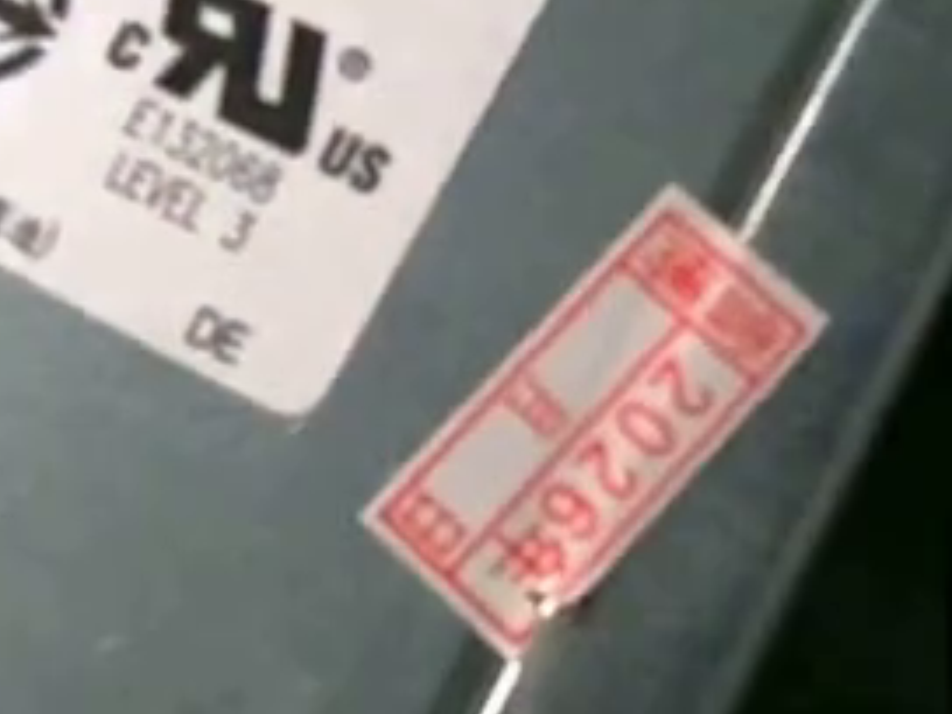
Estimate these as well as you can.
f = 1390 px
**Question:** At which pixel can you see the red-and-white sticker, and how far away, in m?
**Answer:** (593, 425), 0.04 m

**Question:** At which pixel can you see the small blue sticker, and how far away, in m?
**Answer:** not visible

